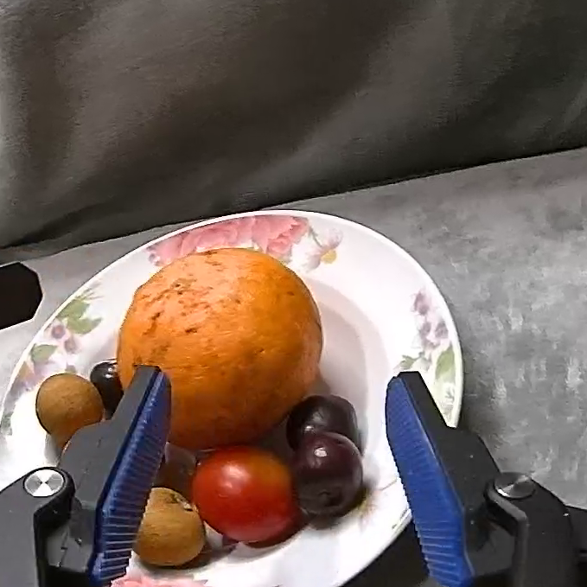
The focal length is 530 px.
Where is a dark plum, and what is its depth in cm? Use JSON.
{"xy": [319, 412], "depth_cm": 16.0}
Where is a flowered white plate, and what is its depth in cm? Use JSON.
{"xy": [386, 319], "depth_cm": 18.7}
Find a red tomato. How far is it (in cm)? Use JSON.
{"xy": [242, 487], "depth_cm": 14.2}
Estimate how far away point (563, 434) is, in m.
0.148
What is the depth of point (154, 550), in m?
0.137
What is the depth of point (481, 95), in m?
0.242
